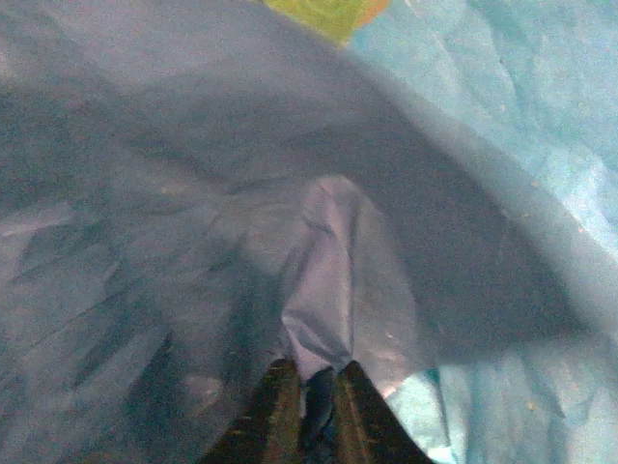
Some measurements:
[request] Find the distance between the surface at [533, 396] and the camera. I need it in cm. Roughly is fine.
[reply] 16 cm.
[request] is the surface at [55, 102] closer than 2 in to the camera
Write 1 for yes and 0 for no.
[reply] 0
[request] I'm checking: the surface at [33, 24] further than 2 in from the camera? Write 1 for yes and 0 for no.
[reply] 1
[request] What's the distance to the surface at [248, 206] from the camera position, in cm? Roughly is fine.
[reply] 12 cm.
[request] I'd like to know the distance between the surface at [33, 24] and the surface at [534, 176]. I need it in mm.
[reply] 156 mm.
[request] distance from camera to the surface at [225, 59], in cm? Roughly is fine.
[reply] 11 cm.
